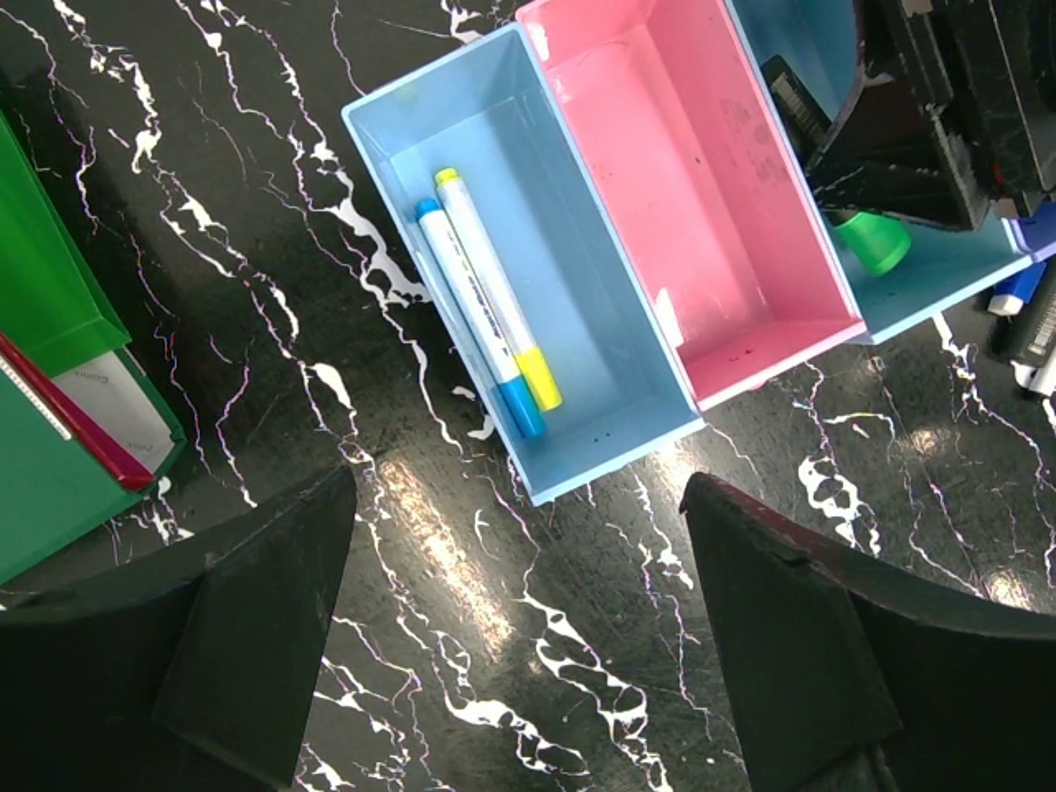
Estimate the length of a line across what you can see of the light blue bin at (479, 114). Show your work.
True size ≈ 16.8 cm
Edge pixels: (429, 66), (624, 465)
Apparent size = √((624 - 429)² + (465 - 66)²) = 444 px
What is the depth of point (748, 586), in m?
0.111
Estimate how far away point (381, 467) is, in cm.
32.3
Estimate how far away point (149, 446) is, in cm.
30.7
